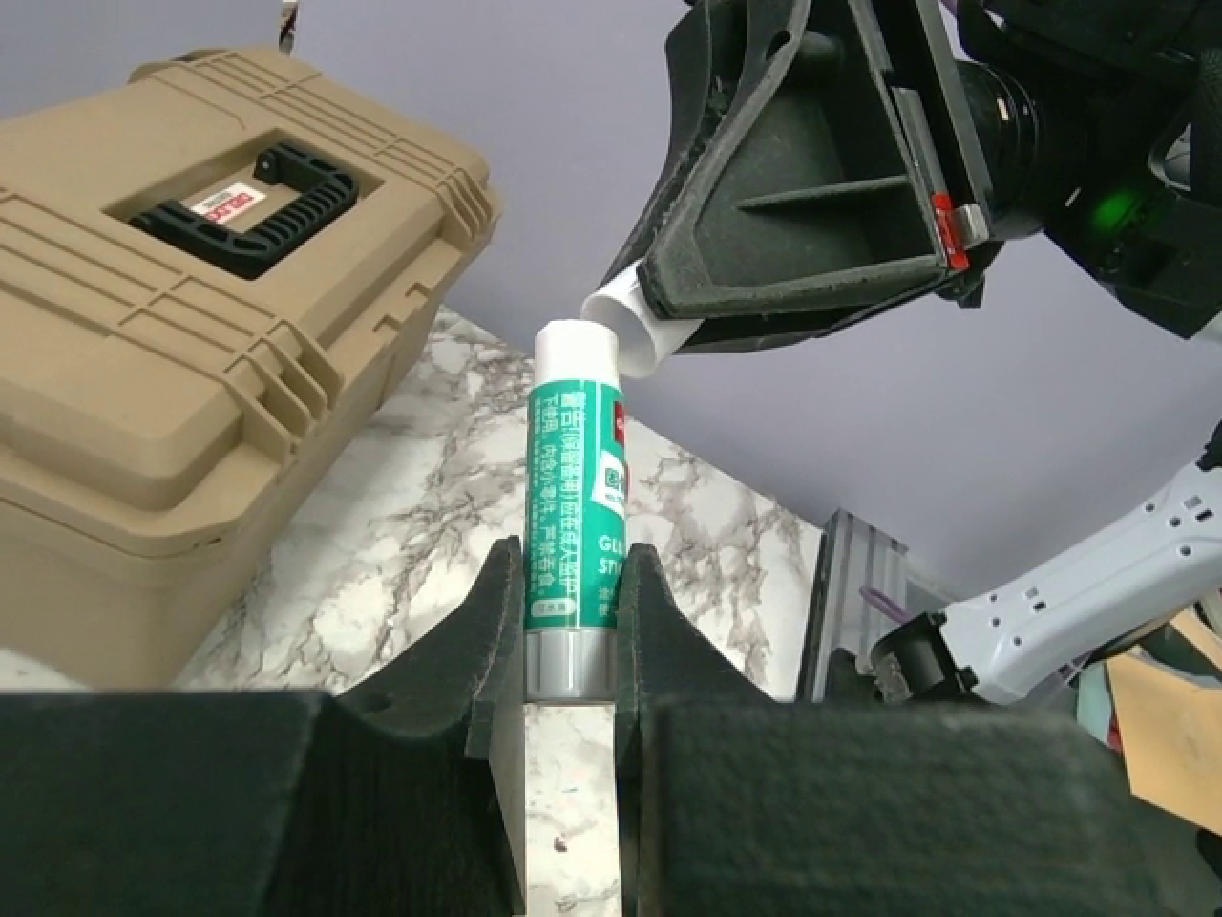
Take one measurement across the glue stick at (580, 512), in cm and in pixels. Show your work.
Real size ~ 1.8 cm
Edges: (528, 511), (625, 513)
Apparent size = sqrt((625 - 528)**2 + (513 - 511)**2) = 97 px
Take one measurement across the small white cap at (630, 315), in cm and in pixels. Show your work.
Real size ~ 2.0 cm
Edges: (604, 287), (668, 355)
Apparent size = sqrt((668 - 604)**2 + (355 - 287)**2) = 93 px
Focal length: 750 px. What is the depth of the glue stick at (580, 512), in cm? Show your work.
Depth = focal length * real size / apparent size = 750 * 1.8 / 97 = 13.9 cm
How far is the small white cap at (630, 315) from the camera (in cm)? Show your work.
Depth = focal length * real size / apparent size = 750 * 2.0 / 93 = 16.1 cm
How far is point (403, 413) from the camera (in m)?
0.680
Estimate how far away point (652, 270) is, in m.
0.147
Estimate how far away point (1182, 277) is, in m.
0.251
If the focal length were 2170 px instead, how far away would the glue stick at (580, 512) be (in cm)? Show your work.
Depth = focal length * real size / apparent size = 2170 * 1.8 / 97 = 40.3 cm
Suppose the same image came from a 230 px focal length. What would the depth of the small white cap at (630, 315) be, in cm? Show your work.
Depth = focal length * real size / apparent size = 230 * 2.0 / 93 = 4.9 cm
